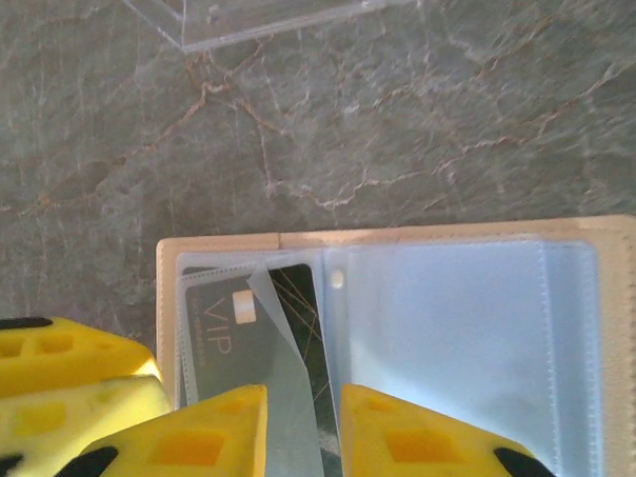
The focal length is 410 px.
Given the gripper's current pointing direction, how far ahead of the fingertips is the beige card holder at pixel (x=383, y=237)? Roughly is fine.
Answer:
2 inches
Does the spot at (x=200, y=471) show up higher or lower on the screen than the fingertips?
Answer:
lower
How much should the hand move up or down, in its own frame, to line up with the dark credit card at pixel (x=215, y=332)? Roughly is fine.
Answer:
1 inch down
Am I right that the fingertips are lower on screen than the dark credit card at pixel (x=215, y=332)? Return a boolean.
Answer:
true
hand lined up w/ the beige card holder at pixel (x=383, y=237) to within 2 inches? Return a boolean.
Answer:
true
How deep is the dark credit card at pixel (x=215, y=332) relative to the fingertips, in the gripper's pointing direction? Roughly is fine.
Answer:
2 inches
